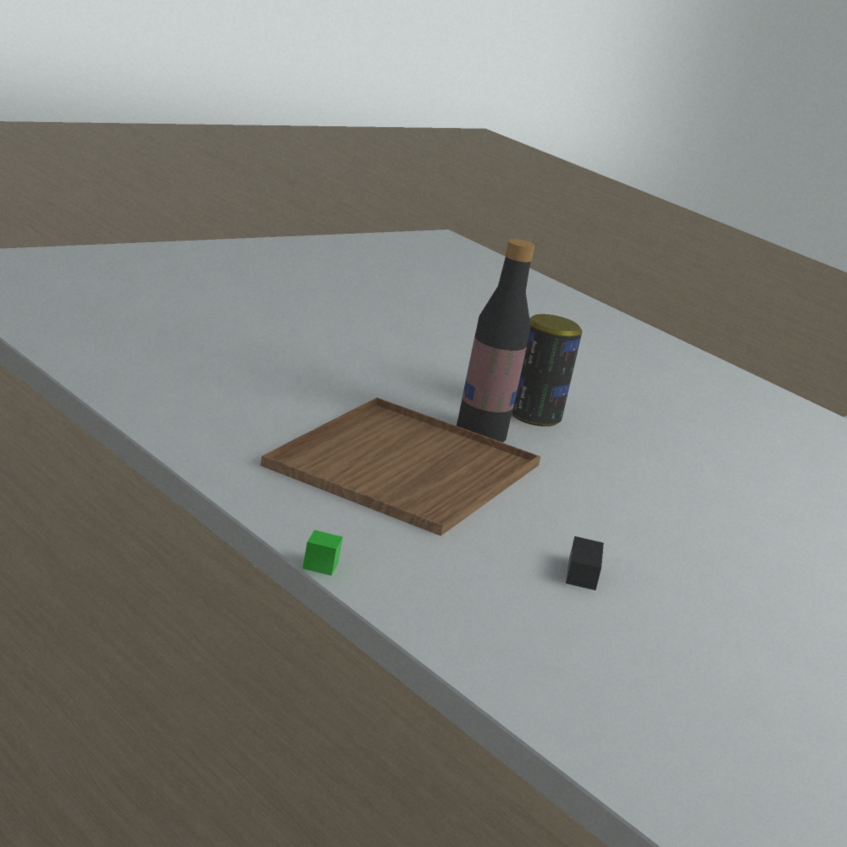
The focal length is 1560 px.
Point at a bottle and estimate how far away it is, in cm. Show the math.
Position in the image: (499, 349)
Edge pixels: (481, 434), (521, 240)
Span in pixels = √((521 - 481)² + (434 - 240)²) = 198 px
Actual span ≈ 22.6 cm
Distance = focal length · actual span / span in pixels = 1560 · 22.6 / 198 = 178.1 cm
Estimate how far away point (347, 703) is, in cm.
270.8
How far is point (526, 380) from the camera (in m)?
1.854
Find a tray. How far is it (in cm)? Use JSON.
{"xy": [403, 464], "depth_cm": 168.0}
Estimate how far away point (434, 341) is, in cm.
209.2
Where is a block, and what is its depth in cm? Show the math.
Position in the image: (584, 563)
Edge pixels: (569, 559), (601, 566)
Span in pixels = √((601 - 569)² + (566 - 559)²) = 33 px
Actual span ≈ 3.1 cm
Distance = focal length · actual span / span in pixels = 1560 · 3.1 / 33 = 146.5 cm
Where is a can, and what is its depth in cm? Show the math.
Position in the image: (546, 370)
Edge pixels: (537, 425), (557, 315)
Span in pixels = √((557 - 537)² + (425 - 315)²) = 112 px
Actual span ≈ 13.3 cm
Distance = focal length · actual span / span in pixels = 1560 · 13.3 / 112 = 185.2 cm
